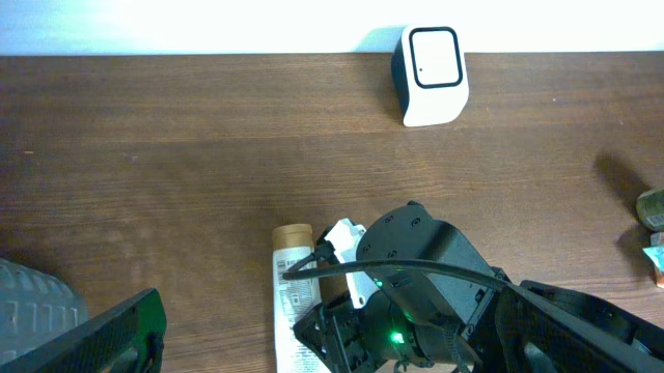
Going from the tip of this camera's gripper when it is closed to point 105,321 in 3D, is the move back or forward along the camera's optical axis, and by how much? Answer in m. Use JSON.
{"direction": "back", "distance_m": 0.022}

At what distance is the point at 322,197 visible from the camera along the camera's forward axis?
45.3 cm

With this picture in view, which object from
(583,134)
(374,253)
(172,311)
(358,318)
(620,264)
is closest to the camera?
(374,253)

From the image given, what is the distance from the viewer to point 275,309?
369 mm

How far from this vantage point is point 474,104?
1.772ft

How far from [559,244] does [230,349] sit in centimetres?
45.8

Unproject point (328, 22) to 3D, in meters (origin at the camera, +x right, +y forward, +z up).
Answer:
(-0.008, 0.482, 0.238)

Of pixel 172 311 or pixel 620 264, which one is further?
pixel 620 264

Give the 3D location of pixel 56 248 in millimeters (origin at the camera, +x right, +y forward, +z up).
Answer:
(-323, 388, -71)

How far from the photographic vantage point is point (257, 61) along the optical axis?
0.514 m

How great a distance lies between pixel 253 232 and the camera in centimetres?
42.5

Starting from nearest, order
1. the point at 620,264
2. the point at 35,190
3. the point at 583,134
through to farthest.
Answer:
the point at 35,190 < the point at 620,264 < the point at 583,134

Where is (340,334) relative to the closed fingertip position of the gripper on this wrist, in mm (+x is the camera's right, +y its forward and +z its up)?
(6, 182, -88)

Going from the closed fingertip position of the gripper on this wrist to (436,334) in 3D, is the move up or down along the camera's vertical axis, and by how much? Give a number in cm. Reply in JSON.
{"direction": "down", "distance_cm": 6.6}

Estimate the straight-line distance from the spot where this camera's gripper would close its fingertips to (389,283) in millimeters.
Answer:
116

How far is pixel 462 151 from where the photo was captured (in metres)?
0.506

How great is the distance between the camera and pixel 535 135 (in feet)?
1.756

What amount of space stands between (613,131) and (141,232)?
0.736 m

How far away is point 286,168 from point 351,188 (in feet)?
0.301

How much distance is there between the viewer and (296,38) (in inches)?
19.85

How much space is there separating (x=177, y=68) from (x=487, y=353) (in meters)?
0.514

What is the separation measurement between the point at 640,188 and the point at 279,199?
1.844 ft

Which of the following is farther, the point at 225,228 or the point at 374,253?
the point at 225,228

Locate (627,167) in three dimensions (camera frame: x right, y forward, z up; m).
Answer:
(0.472, 0.537, 0.032)

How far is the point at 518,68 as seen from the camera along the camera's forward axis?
579 millimetres

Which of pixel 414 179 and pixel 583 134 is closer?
pixel 414 179

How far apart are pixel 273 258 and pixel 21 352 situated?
8.47 inches
